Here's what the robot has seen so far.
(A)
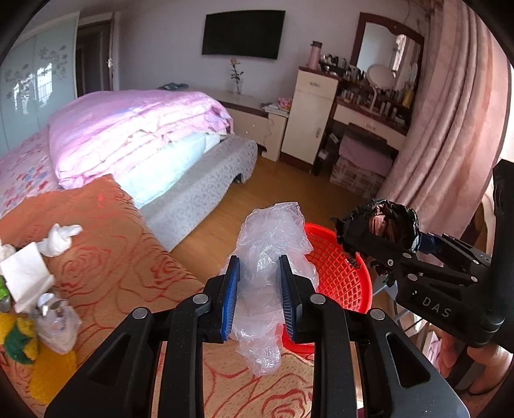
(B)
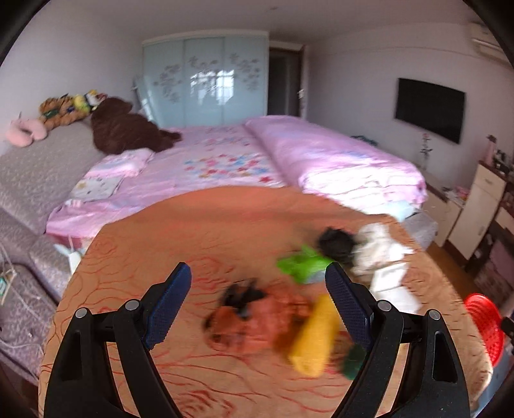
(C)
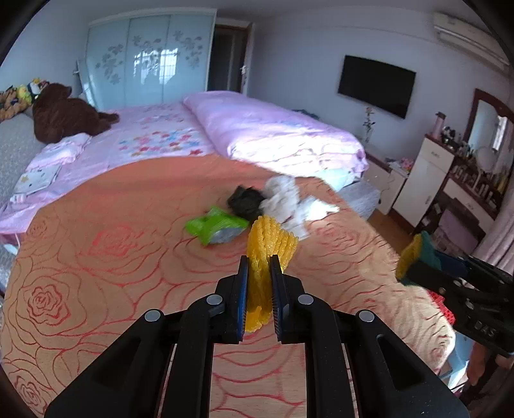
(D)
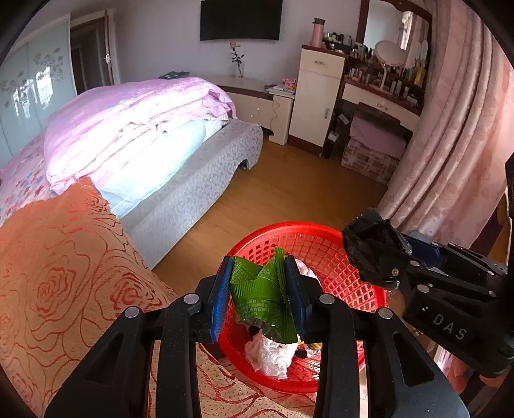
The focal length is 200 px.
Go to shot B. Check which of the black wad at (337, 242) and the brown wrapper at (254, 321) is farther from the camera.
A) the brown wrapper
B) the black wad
B)
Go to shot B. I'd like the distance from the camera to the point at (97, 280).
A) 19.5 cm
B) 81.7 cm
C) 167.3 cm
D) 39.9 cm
A)
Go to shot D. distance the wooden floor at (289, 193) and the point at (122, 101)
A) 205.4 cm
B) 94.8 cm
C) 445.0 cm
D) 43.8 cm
B)
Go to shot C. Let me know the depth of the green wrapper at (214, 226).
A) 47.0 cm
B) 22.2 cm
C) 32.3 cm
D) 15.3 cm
B)
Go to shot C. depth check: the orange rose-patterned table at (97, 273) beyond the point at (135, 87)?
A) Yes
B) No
B)
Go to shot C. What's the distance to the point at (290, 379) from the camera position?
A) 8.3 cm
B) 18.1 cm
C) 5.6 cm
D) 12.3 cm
D)
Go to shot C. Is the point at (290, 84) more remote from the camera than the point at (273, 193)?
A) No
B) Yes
B)
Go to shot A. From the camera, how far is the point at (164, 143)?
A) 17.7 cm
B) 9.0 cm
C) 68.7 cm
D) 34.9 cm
C)
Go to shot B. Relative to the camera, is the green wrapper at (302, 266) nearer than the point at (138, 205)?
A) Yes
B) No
A)
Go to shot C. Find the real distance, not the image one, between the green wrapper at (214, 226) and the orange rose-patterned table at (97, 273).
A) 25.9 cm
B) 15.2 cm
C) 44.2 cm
B)
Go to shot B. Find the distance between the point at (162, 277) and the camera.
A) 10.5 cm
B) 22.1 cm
B)
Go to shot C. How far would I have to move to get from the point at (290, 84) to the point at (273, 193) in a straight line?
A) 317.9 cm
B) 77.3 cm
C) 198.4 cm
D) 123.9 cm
A)
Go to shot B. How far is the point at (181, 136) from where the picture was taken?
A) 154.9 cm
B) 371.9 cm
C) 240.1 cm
A)
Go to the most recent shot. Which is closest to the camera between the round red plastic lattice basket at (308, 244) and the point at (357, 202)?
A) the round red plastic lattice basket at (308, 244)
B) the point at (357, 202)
A)
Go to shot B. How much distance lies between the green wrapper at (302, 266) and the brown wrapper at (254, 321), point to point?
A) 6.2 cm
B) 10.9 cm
B)
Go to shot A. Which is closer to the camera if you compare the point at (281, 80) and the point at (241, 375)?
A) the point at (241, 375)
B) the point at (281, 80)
A)
